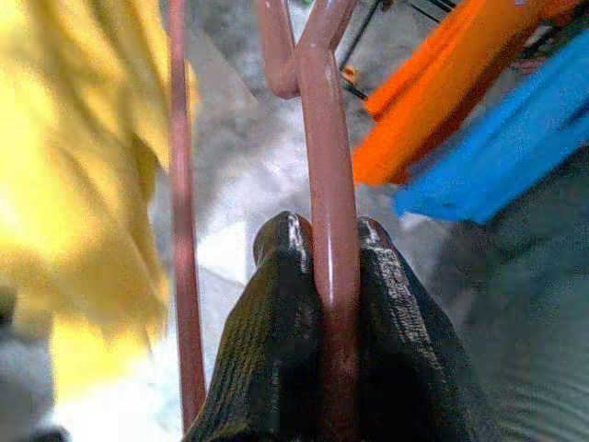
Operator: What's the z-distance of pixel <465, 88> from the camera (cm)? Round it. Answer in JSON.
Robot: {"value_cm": 62}
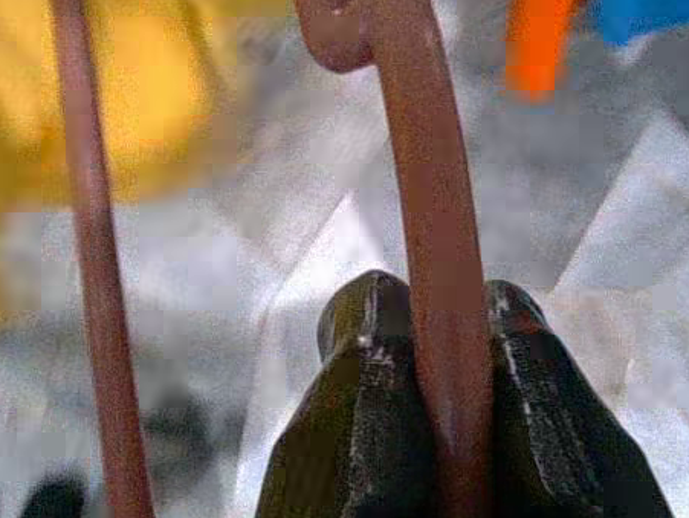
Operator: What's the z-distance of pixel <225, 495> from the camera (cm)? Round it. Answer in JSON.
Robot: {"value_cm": 72}
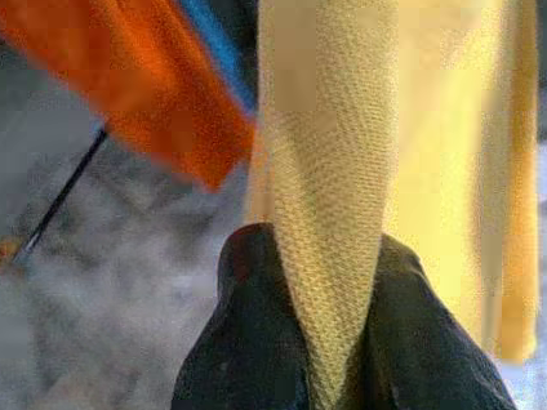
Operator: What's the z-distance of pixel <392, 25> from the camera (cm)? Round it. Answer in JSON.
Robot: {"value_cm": 7}
